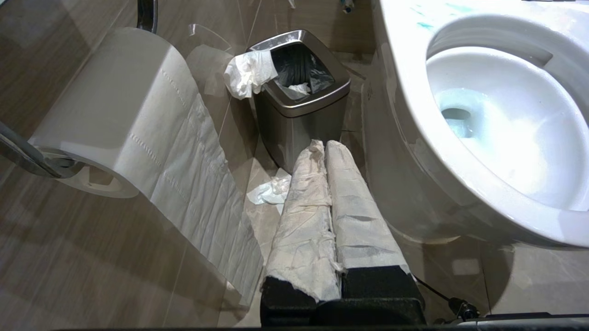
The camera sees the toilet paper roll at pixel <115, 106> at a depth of 7.2 inches.
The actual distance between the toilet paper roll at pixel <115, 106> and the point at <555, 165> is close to 24.9 inches.
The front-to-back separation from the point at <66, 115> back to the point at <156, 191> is 1.4 inches.
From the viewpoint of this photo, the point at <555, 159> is 20.0 inches away.
